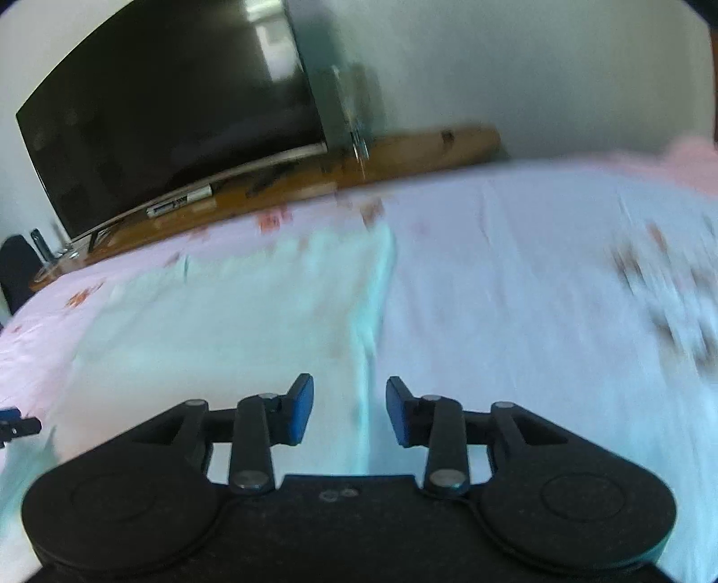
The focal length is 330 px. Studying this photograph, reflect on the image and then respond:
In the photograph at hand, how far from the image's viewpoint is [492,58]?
0.79m

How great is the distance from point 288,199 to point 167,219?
510mm

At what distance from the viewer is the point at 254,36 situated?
0.62 metres

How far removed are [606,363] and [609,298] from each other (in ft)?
0.23

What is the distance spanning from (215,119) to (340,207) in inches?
25.28

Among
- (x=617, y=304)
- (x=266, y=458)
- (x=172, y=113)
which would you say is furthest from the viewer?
(x=172, y=113)

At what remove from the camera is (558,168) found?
419 millimetres

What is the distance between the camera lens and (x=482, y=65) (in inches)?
31.93

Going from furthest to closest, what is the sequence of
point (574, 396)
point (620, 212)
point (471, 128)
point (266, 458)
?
point (471, 128), point (620, 212), point (574, 396), point (266, 458)

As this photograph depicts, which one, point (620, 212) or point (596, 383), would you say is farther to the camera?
point (620, 212)

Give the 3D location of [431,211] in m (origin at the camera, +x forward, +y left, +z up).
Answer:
(0.383, -0.093, 0.116)

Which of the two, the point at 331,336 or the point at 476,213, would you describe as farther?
the point at 476,213

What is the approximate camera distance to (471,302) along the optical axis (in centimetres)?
25.5

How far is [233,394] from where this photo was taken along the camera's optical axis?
0.23m

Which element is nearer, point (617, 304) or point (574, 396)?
point (574, 396)

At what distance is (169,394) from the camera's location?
9.67 inches

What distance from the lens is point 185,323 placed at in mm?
318

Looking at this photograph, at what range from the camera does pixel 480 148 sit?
777 millimetres

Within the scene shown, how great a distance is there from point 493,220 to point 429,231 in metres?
0.07

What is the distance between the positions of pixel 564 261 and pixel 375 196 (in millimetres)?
269

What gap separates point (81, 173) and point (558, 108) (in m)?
1.73

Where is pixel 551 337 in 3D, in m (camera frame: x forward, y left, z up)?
(0.209, -0.141, -0.022)

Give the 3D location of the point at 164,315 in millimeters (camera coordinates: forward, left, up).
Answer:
(339, 215, -9)
